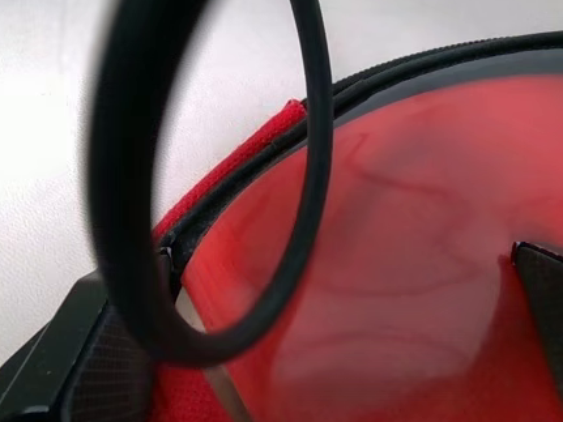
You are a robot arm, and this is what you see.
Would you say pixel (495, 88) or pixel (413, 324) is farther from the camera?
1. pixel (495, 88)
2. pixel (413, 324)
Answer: 1.
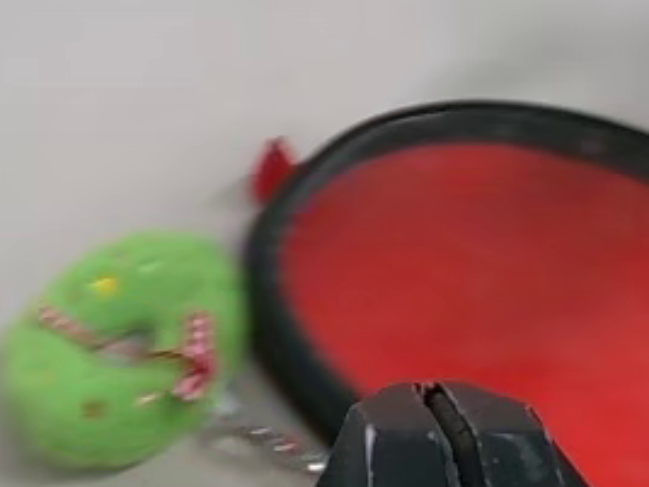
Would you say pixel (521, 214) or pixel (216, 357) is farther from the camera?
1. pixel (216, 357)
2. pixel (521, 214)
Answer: 2.
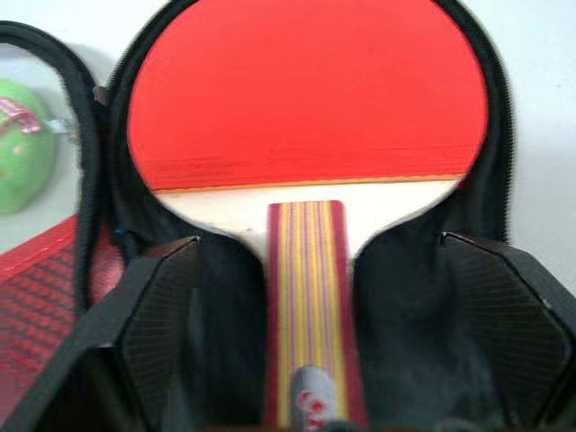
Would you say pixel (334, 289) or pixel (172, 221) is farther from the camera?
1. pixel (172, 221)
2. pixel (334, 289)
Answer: 1.
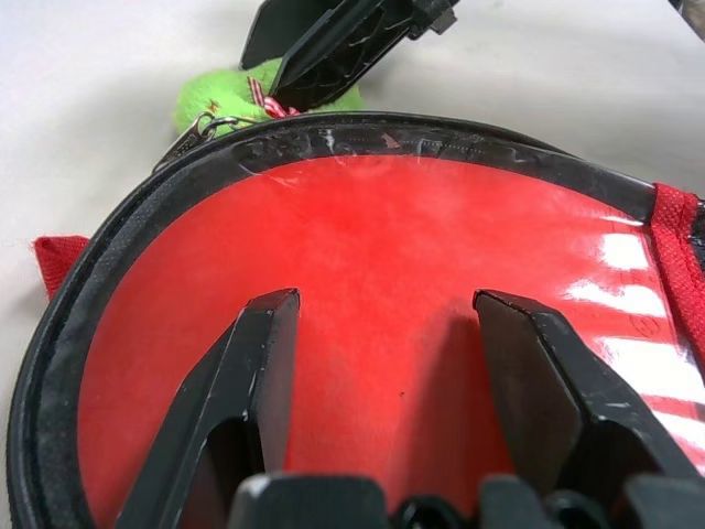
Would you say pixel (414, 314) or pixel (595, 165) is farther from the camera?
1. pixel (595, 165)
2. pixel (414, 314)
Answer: 1.
